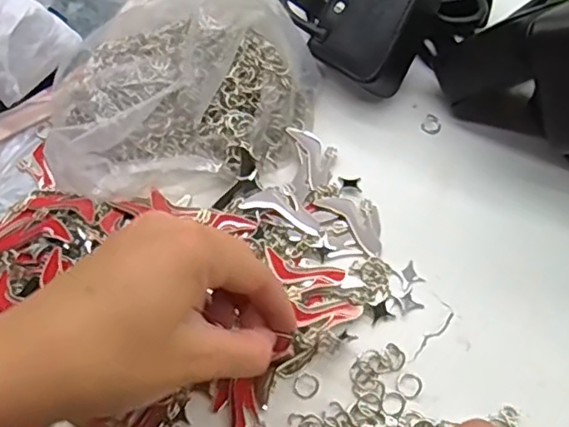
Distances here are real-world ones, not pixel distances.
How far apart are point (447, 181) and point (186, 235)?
196 mm

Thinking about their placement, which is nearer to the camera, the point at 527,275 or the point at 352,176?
the point at 527,275

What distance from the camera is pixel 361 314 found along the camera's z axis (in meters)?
0.33

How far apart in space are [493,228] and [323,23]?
170 mm

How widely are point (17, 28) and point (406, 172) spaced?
0.849 feet

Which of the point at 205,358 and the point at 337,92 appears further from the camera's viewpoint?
the point at 337,92

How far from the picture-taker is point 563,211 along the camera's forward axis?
14.06 inches

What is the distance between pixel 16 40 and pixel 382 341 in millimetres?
290

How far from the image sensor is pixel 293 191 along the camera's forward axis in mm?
365

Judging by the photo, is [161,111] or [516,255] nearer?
[516,255]

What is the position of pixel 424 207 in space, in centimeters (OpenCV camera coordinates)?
(8.5, -0.4, 36.6)

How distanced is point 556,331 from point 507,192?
0.09m

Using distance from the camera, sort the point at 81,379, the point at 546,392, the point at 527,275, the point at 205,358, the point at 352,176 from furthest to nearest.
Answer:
1. the point at 352,176
2. the point at 527,275
3. the point at 546,392
4. the point at 205,358
5. the point at 81,379

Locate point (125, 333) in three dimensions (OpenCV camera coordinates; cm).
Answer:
(-5.7, 4.3, 22.2)

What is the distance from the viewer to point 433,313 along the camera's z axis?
331mm

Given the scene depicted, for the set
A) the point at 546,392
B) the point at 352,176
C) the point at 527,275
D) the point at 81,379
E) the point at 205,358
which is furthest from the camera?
the point at 352,176

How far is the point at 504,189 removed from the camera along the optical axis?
1.209 ft

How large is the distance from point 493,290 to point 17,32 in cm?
32.8

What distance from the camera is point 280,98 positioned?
1.248ft

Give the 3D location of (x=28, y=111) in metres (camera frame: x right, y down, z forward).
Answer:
(-0.171, -0.068, 0.412)

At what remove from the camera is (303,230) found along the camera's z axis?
1.157 feet

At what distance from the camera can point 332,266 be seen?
344 millimetres

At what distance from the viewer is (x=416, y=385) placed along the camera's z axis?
1.018 feet
